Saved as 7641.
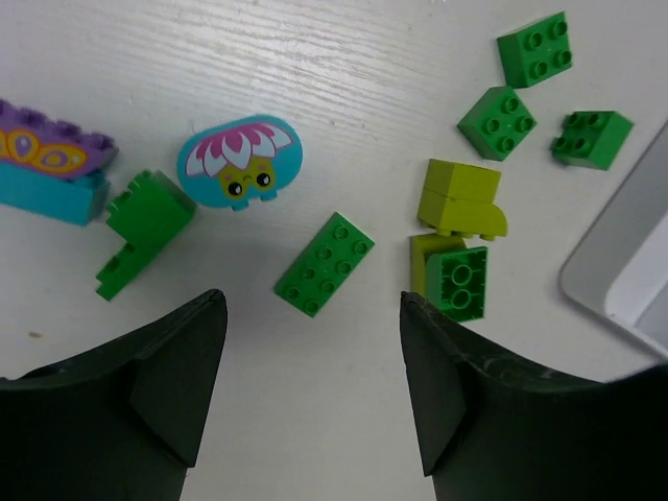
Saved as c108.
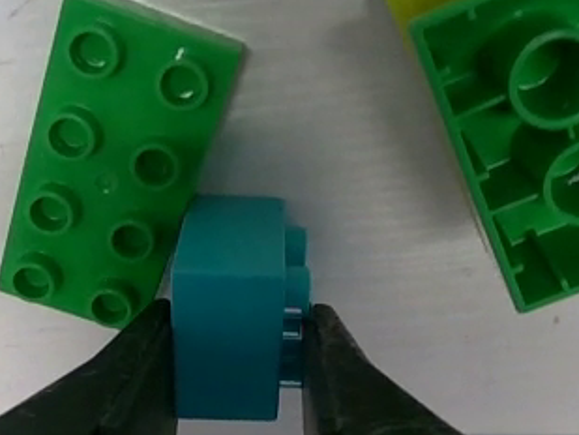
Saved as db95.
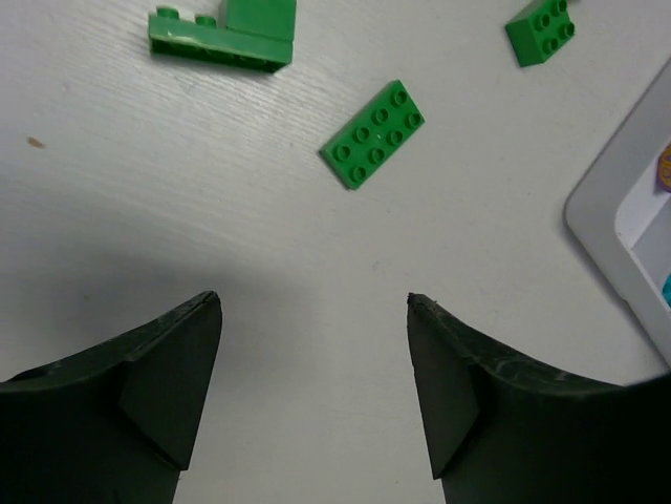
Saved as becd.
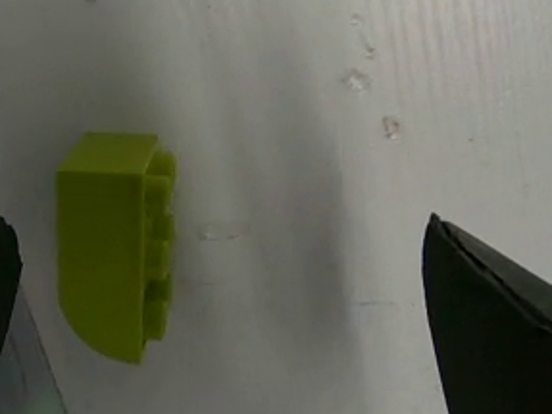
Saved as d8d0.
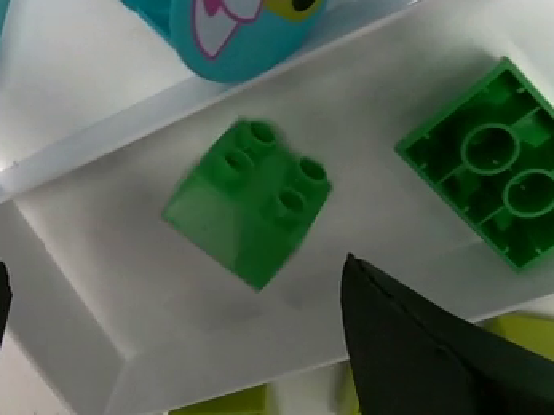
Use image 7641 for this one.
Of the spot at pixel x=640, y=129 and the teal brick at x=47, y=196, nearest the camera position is the teal brick at x=47, y=196.
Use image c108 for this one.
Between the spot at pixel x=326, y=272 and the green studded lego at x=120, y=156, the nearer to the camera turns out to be the green studded lego at x=120, y=156.
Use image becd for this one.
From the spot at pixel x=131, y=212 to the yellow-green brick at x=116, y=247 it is 9 mm.
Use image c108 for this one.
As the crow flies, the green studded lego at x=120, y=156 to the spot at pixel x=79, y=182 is 10 mm.
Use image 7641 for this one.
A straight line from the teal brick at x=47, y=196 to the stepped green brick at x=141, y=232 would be 43 mm long.
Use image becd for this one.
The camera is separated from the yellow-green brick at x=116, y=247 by 168 mm.
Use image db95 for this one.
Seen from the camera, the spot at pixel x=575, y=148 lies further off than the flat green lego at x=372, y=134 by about 78 mm.
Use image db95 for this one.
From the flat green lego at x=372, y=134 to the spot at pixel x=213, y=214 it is 104 mm.
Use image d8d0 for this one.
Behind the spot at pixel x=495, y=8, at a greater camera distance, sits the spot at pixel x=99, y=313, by 52 mm.
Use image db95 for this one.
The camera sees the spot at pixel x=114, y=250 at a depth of 215 mm.
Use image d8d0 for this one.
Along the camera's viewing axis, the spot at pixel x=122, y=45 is 167 mm out.
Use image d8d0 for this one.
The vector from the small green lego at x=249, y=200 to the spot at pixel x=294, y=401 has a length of 105 mm.
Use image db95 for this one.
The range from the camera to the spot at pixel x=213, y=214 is 230 mm.
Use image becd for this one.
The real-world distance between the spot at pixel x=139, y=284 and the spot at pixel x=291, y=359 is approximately 62 mm.
